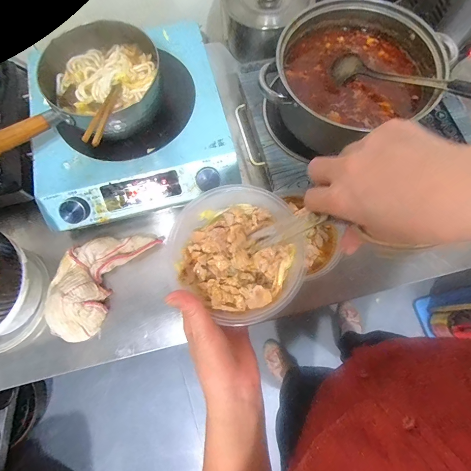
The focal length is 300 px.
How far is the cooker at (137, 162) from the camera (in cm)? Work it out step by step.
Edge pixels: (33, 186), (229, 129)
Actual size ≈ 36.2 cm
Apparent size = √((229 − 33)² + (186 − 129)²) = 204 px
Depth = focal length × actual size / apparent size = 300 × 36.2 / 204 = 53.2 cm
